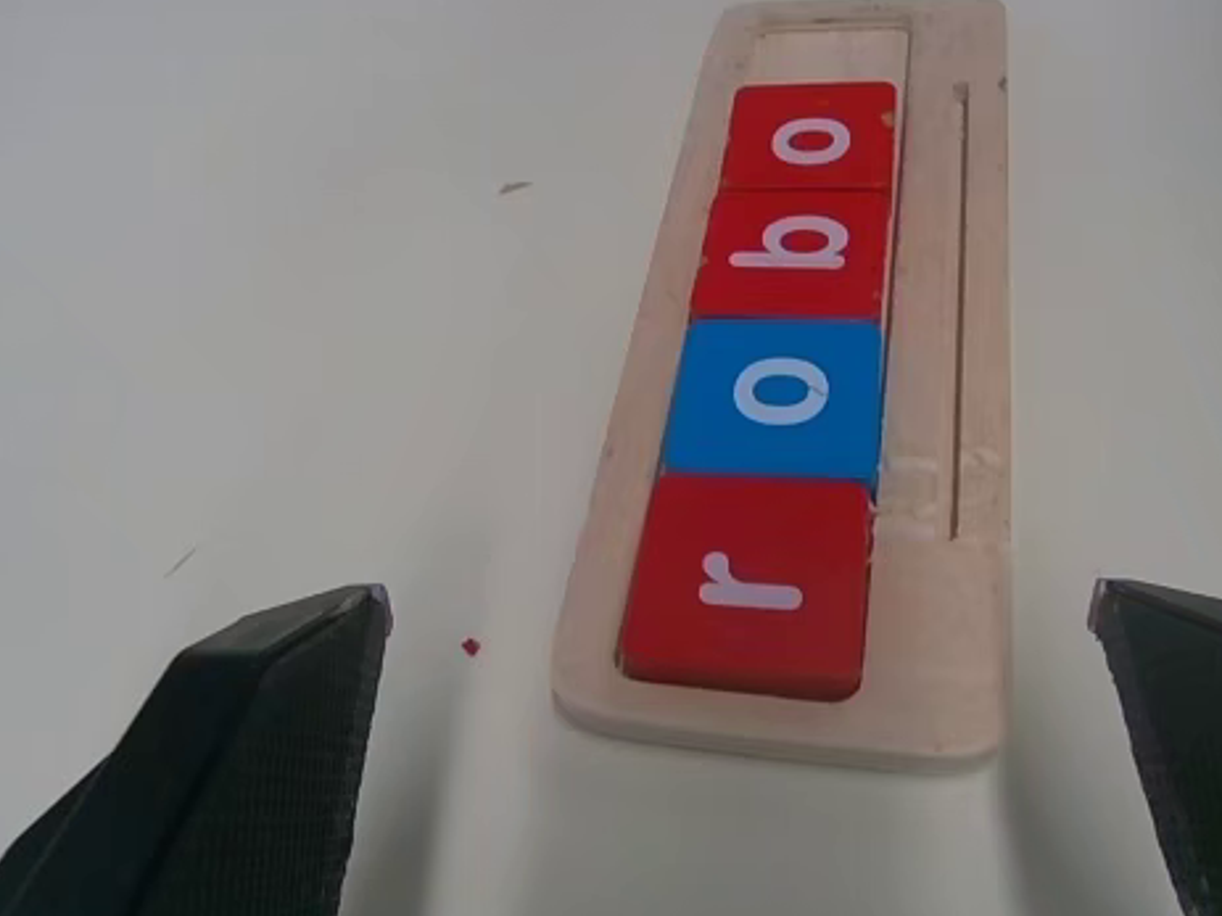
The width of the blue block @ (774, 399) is 1 inch.
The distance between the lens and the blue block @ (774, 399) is 6 inches.
